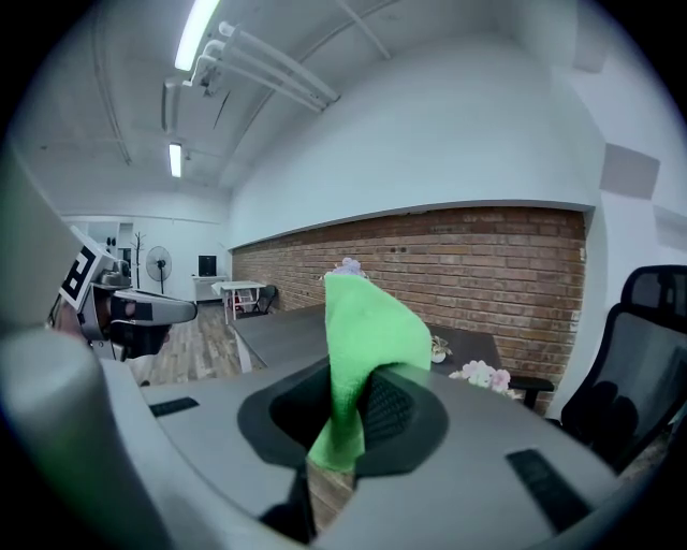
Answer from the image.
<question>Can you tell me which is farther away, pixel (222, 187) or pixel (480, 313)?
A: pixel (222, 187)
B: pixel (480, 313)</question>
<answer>A</answer>
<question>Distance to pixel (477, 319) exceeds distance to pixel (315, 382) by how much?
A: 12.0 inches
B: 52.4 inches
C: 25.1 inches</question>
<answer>C</answer>
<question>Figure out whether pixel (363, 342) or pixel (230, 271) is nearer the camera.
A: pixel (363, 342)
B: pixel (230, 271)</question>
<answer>A</answer>
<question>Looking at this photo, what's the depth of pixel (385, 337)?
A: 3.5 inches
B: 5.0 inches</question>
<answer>A</answer>
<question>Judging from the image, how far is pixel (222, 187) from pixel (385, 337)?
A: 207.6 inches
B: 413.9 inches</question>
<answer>A</answer>
